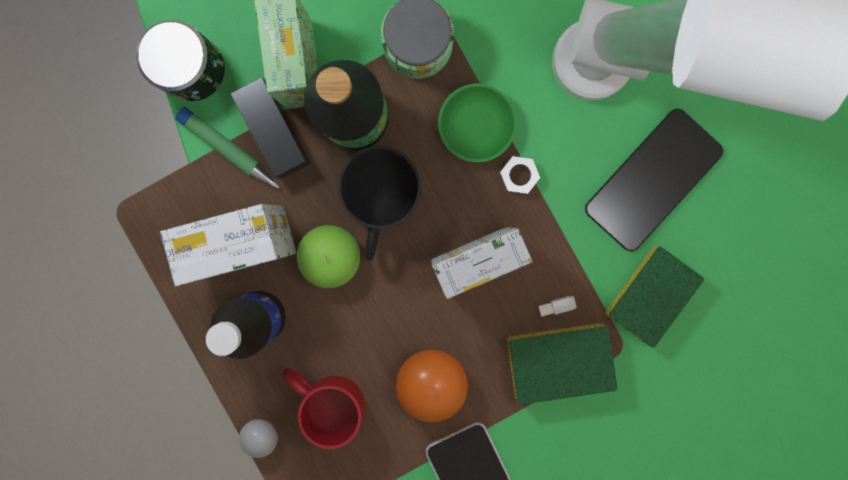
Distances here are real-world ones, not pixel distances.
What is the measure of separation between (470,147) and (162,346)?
37.17 inches

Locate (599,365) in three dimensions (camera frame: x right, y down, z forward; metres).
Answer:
(0.194, 0.139, 1.213)

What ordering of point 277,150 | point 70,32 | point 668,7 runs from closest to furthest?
point 668,7, point 277,150, point 70,32

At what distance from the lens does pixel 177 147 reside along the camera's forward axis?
6.444 ft

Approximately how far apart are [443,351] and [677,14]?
0.67 metres

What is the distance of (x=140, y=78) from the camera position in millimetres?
1962

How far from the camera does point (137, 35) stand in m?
1.96

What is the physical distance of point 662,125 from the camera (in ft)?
4.07

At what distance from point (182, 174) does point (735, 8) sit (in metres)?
0.85

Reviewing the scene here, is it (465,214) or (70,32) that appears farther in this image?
(70,32)

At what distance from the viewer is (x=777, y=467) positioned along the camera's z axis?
125.6 cm

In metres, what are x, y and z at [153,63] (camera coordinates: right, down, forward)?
(-0.280, -0.183, 1.138)

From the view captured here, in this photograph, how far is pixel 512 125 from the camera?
122.6 cm

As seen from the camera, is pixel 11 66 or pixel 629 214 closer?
pixel 629 214

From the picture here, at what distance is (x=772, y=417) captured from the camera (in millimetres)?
1255

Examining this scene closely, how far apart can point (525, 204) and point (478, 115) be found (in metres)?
0.11

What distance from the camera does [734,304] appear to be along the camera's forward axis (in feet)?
4.11
